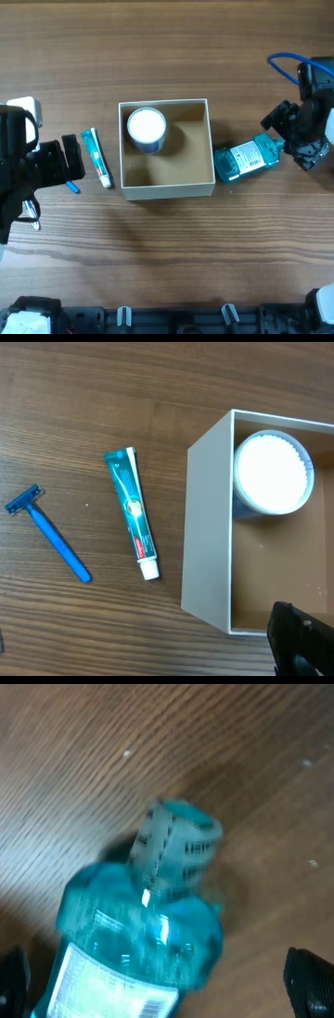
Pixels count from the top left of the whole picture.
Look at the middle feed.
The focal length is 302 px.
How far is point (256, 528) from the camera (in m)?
0.355
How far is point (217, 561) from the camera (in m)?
0.255
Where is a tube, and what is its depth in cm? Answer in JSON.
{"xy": [132, 515], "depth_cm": 31.6}
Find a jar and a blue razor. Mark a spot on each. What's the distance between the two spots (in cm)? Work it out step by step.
Jar: pixel (274, 471), depth: about 27.9 cm
Blue razor: pixel (48, 533), depth: about 30.2 cm
Offset across the image: about 22.3 cm
Depth offset = 30.2 - 27.9 = 2.3 cm
Total distance = sqrt(offset across the image^2 + depth offset^2) = sqrt(22.3^2 + 2.3^2) = 22.4 cm
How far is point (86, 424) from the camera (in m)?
0.341
